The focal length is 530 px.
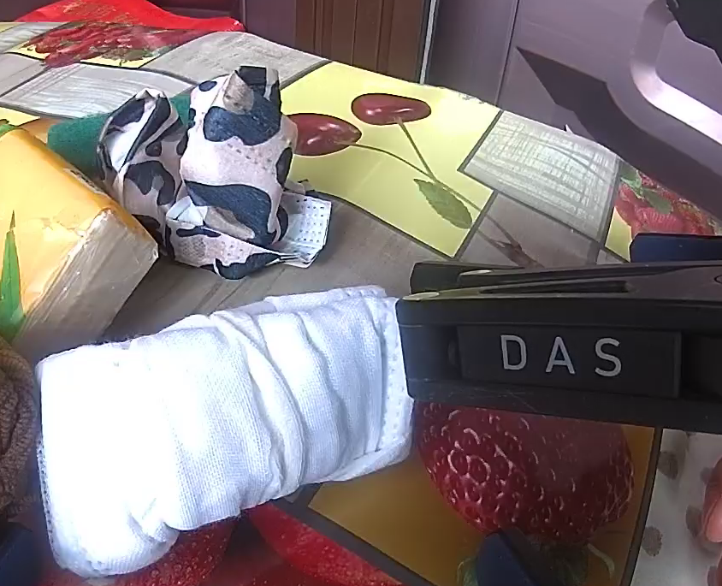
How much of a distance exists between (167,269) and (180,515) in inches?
3.62

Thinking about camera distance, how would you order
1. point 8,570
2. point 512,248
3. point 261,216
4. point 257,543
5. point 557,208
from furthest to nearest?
point 557,208, point 512,248, point 261,216, point 257,543, point 8,570

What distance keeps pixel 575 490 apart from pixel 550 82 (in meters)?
0.46

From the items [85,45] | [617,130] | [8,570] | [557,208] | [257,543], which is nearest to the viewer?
[8,570]

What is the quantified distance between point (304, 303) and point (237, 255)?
4.4 centimetres

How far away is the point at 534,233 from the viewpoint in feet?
0.66

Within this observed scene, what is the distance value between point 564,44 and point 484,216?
0.35 metres

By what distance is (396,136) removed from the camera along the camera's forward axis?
0.23 m

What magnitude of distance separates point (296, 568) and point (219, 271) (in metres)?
0.09

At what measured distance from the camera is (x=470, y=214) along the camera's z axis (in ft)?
0.66

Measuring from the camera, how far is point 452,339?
0.09 metres

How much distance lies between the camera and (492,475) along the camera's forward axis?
12.4 cm

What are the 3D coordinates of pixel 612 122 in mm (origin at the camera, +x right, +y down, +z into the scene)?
(253, -176, 465)

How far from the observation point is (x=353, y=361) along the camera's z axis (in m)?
0.10

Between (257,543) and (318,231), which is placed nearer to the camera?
(257,543)

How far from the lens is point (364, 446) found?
0.347 feet

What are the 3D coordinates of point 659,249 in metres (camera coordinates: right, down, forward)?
(0.115, -0.021, 0.179)

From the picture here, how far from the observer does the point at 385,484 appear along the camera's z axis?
0.385 feet

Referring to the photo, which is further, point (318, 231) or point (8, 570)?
point (318, 231)

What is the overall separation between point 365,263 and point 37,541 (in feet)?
0.41

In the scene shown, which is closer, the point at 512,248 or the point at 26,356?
the point at 26,356

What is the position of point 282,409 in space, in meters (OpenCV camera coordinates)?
(-0.014, 0.021, 0.091)

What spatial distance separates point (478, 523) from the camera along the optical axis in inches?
4.53
